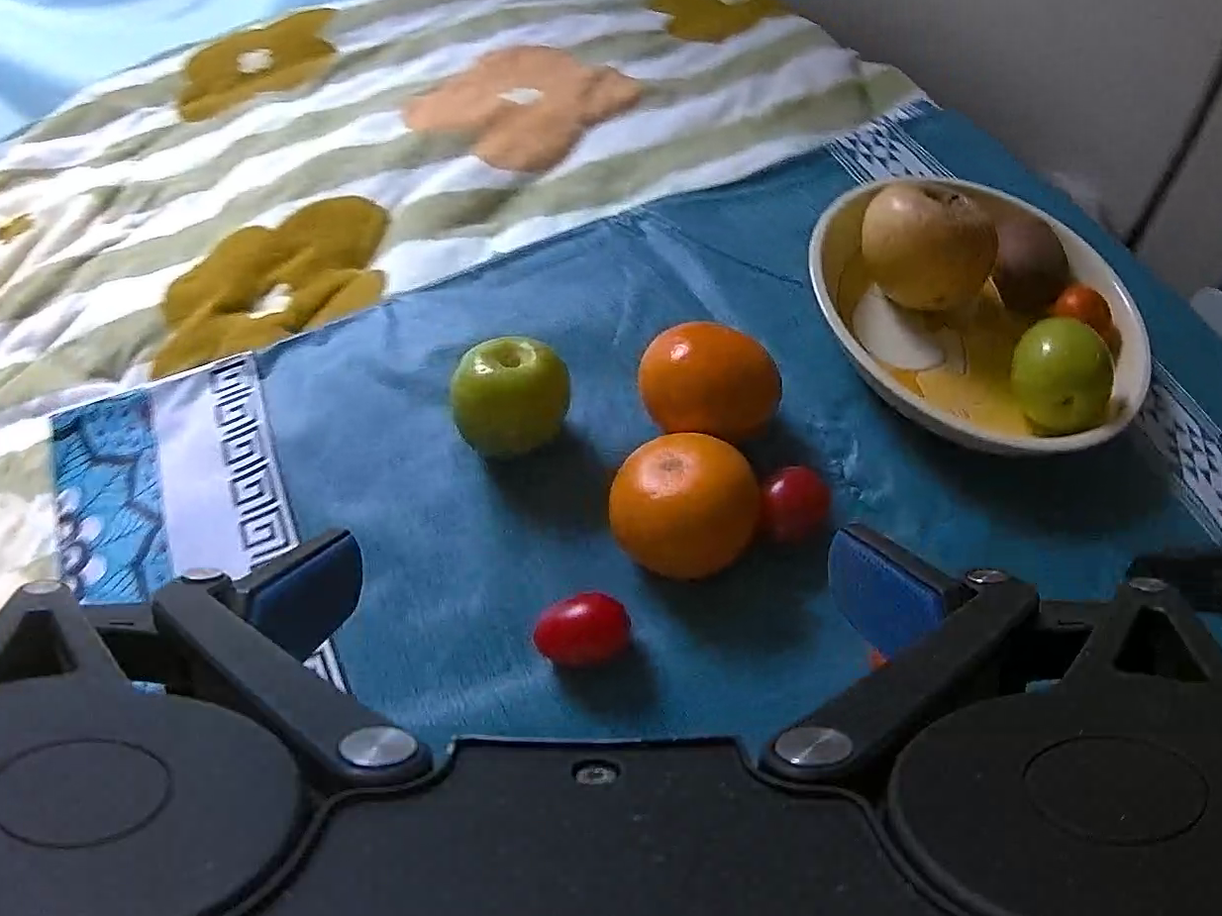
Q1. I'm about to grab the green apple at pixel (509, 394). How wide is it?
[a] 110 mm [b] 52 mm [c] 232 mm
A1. b

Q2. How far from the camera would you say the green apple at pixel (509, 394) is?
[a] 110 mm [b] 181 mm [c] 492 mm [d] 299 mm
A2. d

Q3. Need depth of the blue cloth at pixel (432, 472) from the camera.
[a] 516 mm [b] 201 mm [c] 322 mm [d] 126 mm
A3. c

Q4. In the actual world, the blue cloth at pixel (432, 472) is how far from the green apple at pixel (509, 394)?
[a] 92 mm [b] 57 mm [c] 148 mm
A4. b

